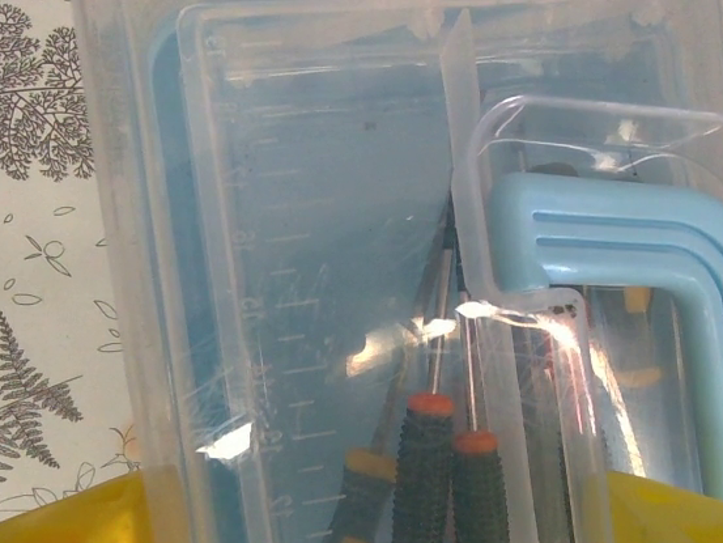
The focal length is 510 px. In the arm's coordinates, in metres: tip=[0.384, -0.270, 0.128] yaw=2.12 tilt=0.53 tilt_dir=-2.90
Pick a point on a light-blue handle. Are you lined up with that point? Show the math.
Light-blue handle: pixel (561, 229)
Spot straight below the gripper: (339, 411)
Gap right in the image ~ 0.028 m
Gap up in the image ~ 0.047 m
Image right, in the arm's axes = (cos(yaw), sin(yaw)) = (cos(2.12), sin(2.12)) = (-0.522, 0.853)
Image up, in the arm's axes = (-sin(yaw), cos(yaw)) = (-0.853, -0.522)
Move = gap right * image right + gap up * image up = 0.028 * (-0.522, 0.853) + 0.047 * (-0.853, -0.522) = (-0.055, -0.001) m
Goal = tip + move = (0.384, -0.270) + (-0.055, -0.001) = (0.329, -0.271) m
Length of the move = sqrt((-0.055)**2 + (-0.001)**2) = 0.055 m
Lined up (within 0.02 m)? 0.055 >= 0.02, so no
